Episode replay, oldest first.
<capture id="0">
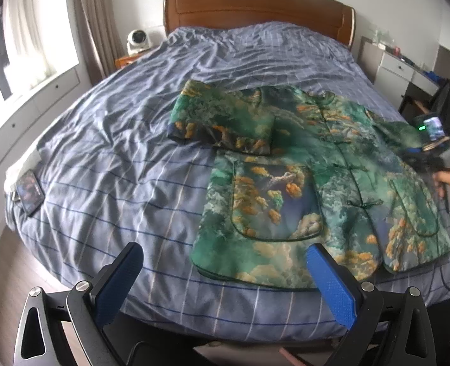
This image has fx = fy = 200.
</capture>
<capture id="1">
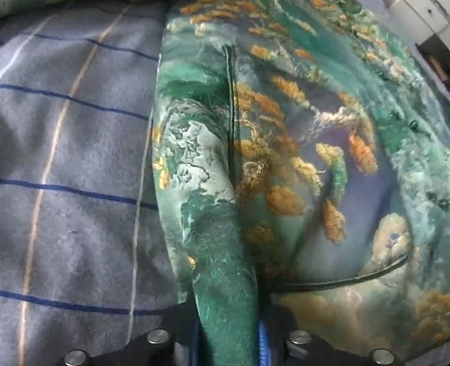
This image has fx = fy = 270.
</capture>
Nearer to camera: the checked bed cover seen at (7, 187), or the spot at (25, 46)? The checked bed cover seen at (7, 187)
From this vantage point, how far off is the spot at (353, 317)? 12 centimeters
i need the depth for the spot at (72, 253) 10 centimeters
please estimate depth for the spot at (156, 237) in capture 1 12 centimeters
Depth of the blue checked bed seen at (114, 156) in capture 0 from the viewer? 38 centimeters
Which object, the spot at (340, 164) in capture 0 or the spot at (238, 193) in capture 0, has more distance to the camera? The spot at (340, 164) in capture 0
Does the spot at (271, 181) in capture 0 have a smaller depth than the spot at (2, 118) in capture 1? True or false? False
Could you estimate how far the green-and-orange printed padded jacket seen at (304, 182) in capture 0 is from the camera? 30 centimeters
